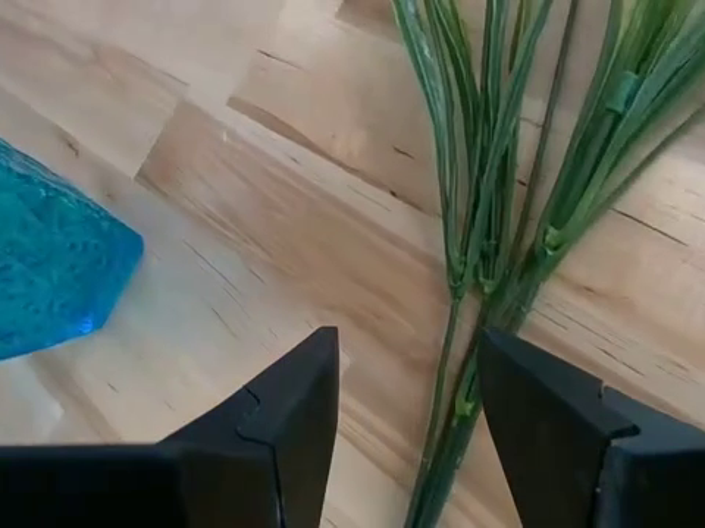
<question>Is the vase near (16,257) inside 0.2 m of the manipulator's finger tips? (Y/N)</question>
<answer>Y</answer>
